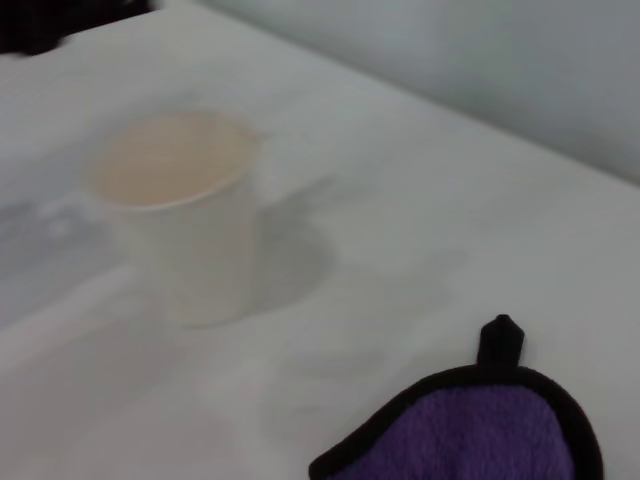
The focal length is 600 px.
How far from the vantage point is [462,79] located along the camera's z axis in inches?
18.59

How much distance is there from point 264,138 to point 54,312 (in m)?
0.193

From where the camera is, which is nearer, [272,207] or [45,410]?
[45,410]

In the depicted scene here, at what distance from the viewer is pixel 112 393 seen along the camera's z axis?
1.002ft

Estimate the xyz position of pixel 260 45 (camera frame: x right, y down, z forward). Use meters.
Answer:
(-0.062, -0.184, 0.570)

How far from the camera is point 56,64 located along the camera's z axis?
59.1 cm

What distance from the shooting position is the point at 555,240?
1.168ft

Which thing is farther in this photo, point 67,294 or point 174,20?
point 174,20

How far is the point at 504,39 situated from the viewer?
0.428 meters

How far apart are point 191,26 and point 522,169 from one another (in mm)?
379

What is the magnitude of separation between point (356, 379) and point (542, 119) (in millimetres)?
255

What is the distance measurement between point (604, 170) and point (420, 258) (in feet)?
0.552

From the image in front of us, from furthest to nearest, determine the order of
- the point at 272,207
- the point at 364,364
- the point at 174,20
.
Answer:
the point at 174,20
the point at 272,207
the point at 364,364

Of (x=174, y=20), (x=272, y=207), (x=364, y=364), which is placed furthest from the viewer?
(x=174, y=20)

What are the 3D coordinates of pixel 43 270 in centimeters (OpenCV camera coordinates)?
(-17.6, 1.8, 38.0)

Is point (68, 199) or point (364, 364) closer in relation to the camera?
point (364, 364)

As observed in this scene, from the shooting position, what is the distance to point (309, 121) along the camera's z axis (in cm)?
46.8

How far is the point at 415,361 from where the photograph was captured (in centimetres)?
30.1

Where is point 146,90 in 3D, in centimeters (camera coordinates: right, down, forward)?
(-15.8, -13.2, 53.3)

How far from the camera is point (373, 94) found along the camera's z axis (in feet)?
1.605

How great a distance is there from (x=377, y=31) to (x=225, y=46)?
0.155 meters

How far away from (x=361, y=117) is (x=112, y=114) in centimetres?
21.0

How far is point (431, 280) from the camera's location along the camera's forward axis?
339 millimetres
